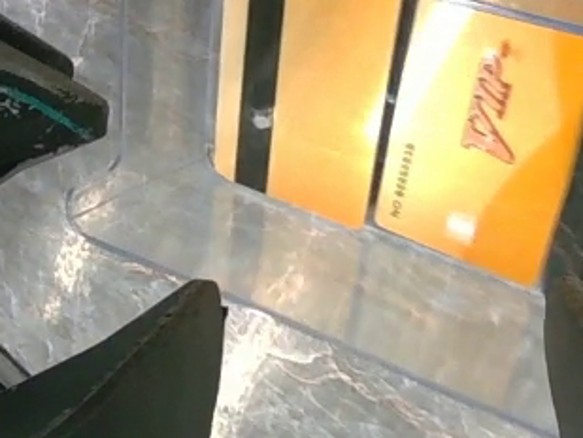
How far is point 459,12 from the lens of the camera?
21.5 centimetres

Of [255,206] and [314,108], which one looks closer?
[314,108]

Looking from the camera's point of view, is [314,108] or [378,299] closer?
[314,108]

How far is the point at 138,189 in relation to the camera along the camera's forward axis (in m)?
0.316

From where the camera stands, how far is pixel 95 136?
0.787 ft

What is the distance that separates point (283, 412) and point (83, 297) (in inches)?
4.04

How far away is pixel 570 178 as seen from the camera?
8.44 inches

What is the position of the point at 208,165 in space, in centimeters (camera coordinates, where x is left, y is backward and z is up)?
(2.8, -29.2, 1.9)

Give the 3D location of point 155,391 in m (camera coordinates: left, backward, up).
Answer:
(0.017, -0.108, -0.022)

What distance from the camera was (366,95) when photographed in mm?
240

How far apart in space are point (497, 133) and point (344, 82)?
0.159ft

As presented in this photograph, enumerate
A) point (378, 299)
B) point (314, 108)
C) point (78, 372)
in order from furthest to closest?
point (378, 299)
point (314, 108)
point (78, 372)

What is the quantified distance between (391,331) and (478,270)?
0.043m

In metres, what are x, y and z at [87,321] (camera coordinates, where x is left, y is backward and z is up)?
(0.085, -0.361, -0.044)

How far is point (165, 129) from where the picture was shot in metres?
0.297

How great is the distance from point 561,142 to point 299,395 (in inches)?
5.74

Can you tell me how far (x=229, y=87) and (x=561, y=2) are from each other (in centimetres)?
11.2

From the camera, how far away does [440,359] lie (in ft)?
0.873

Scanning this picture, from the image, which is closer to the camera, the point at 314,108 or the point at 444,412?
the point at 314,108

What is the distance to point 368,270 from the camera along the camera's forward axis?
27.0cm

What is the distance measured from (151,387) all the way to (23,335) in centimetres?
30.5

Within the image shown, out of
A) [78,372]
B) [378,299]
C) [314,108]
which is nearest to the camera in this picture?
[78,372]

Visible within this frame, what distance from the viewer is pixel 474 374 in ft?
0.855
